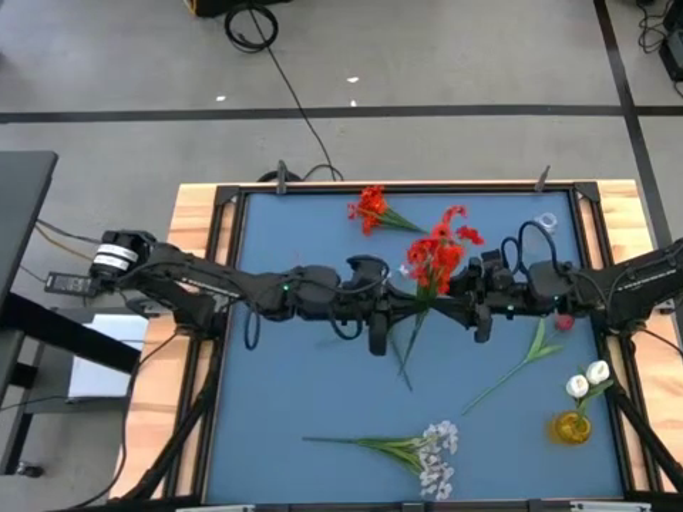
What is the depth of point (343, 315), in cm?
75.0
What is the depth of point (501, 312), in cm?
75.6
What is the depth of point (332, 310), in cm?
74.5
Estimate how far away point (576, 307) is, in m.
0.725
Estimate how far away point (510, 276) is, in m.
0.701
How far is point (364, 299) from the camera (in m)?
0.734
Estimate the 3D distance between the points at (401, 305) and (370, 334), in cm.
9.0
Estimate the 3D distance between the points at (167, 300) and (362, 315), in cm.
35.6
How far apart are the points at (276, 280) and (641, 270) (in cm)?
58.3
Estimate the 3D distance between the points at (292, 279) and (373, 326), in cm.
14.2
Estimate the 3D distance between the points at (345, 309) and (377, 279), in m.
0.080
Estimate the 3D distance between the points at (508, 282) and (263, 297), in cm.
38.9
